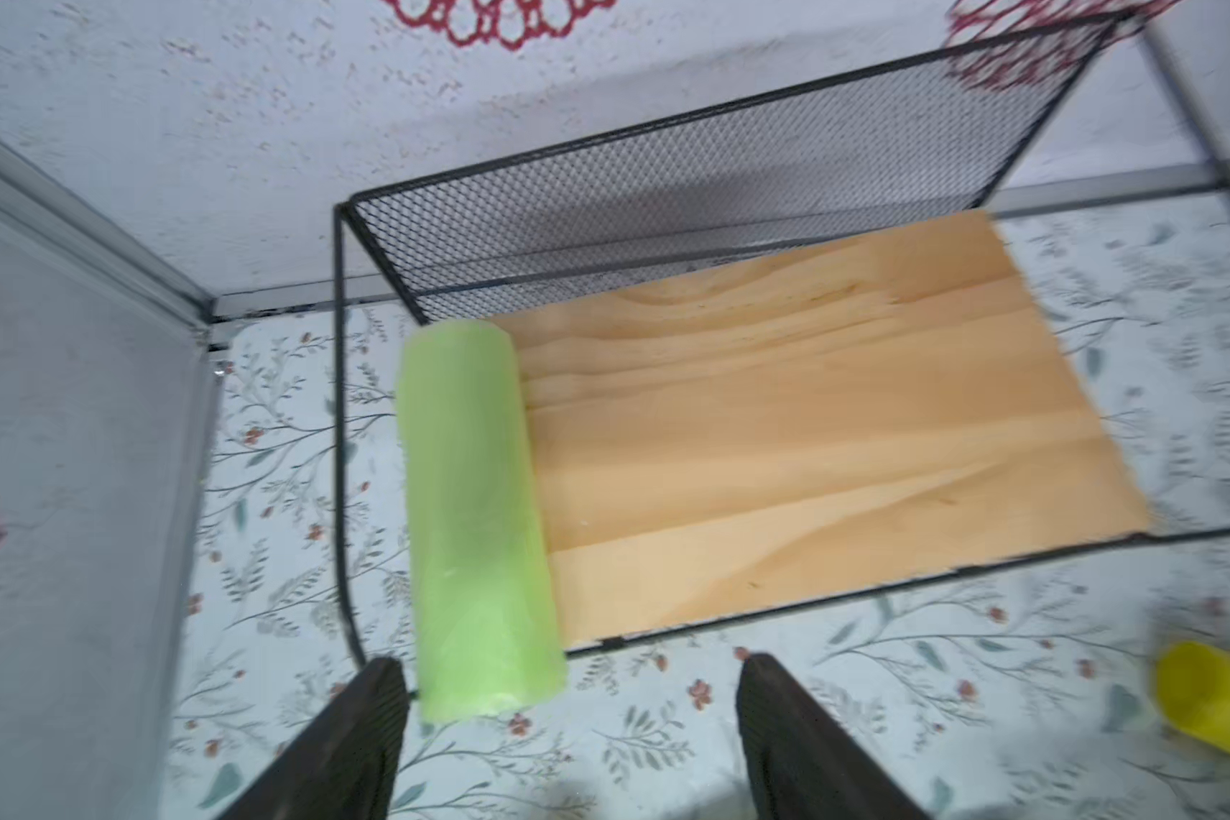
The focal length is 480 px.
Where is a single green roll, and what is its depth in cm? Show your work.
Position in the image: (472, 518)
Edge pixels: (436, 325), (498, 714)
Apparent size = √((498 - 436)² + (714 - 325)²) = 394 px
Real size ≈ 13.4 cm
Depth = focal length × real size / apparent size = 480 × 13.4 / 394 = 16.3 cm
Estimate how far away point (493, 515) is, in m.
0.174
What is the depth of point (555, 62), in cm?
30.3
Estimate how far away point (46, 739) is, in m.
0.356
